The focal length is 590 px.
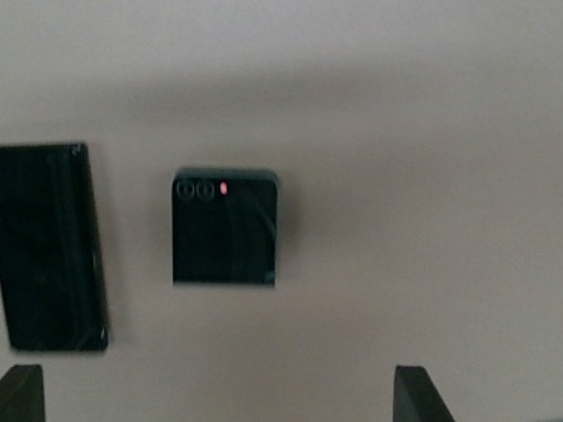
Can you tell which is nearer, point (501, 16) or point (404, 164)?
point (501, 16)

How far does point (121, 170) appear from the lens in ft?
1.321

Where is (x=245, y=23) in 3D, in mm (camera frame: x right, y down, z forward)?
(-23, -119, 367)

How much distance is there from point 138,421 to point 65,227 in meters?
0.175

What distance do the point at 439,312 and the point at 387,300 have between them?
0.132 feet

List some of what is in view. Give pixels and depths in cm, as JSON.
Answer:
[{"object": "long slim black slab", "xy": [43, 245], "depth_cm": 41.0}]

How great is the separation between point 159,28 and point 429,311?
27.7 cm

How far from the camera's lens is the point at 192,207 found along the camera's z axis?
397 mm

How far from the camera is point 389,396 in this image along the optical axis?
0.475 meters

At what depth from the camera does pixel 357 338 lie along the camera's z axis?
45.5cm

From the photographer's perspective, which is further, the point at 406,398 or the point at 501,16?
the point at 501,16

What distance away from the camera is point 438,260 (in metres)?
0.433

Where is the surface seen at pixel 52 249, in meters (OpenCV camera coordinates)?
(-0.160, 0.027, 0.411)

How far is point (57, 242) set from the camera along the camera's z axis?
409 mm

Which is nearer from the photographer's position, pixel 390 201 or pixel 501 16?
pixel 501 16

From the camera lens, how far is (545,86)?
0.388 m

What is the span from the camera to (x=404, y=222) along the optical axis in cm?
42.1

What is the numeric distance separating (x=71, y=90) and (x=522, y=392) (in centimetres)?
40.2
